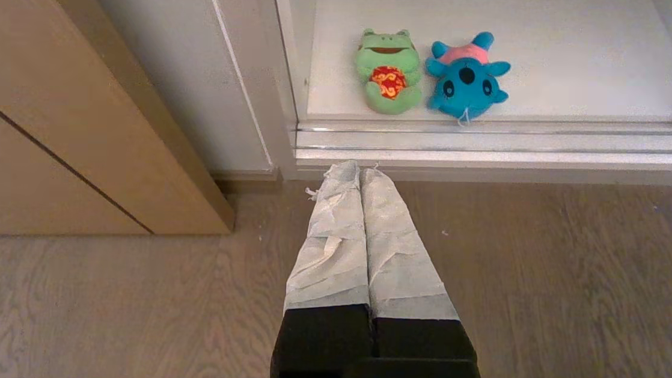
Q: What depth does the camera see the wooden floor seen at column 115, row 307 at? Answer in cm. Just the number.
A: 71.8
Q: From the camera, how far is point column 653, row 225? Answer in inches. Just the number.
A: 30.6
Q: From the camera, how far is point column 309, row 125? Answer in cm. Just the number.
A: 80.1
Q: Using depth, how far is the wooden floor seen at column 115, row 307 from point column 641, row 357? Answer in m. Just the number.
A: 0.940
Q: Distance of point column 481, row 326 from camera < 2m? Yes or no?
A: yes
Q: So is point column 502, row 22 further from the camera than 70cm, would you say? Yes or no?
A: yes
